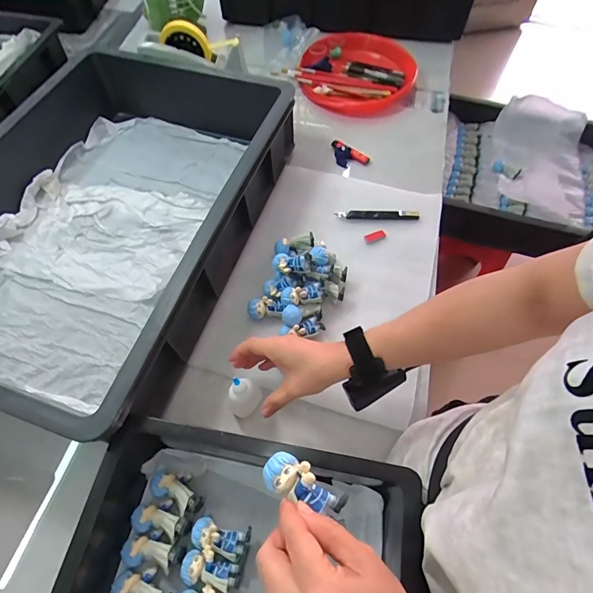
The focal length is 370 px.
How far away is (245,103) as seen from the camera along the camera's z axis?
64.5cm

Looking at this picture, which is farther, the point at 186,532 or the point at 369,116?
the point at 369,116

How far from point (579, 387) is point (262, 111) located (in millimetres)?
611

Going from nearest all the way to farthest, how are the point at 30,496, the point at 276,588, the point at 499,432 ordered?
1. the point at 276,588
2. the point at 499,432
3. the point at 30,496

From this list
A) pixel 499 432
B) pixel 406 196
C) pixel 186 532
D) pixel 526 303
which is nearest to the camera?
pixel 499 432

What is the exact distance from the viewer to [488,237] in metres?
0.855

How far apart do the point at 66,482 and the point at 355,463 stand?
13.61 inches

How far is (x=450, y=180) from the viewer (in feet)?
2.996

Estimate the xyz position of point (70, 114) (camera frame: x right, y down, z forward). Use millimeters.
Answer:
(-406, -327, 668)

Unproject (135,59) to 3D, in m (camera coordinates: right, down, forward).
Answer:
(-0.287, -0.423, 0.664)

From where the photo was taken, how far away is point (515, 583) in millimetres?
212

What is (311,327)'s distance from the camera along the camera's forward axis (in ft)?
1.669

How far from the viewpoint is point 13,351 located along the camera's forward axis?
1.669 ft

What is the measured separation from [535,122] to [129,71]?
0.944 metres

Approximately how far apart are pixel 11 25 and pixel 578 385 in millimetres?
1146

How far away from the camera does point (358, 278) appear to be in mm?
574

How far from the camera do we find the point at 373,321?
0.552 meters

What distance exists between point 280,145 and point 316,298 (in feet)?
0.987

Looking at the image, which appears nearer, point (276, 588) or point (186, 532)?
point (276, 588)

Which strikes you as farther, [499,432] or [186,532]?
[186,532]

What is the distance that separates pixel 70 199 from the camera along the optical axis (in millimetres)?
635

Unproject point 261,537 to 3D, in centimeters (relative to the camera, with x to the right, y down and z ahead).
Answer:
(-3.9, 26.8, 41.4)

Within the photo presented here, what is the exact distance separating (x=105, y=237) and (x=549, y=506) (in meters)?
0.638
